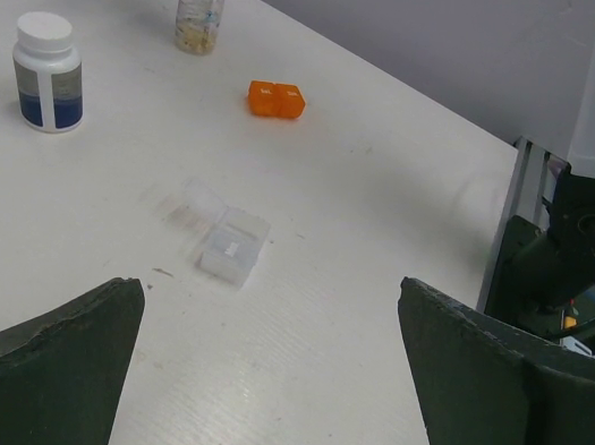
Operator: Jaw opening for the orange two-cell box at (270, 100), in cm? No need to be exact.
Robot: Side to side, the width of the orange two-cell box at (270, 100) is about 4 centimetres.
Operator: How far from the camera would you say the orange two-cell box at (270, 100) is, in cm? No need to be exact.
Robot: The orange two-cell box at (270, 100) is at a depth of 48 centimetres.
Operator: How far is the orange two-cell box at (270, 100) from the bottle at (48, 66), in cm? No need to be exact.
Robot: The bottle at (48, 66) lies at a distance from the orange two-cell box at (270, 100) of about 22 centimetres.
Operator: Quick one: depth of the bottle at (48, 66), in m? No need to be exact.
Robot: The bottle at (48, 66) lies at roughly 0.34 metres from the camera.
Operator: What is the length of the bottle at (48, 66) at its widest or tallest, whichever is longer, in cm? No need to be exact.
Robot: The true length of the bottle at (48, 66), not its pixel size, is 10 centimetres.
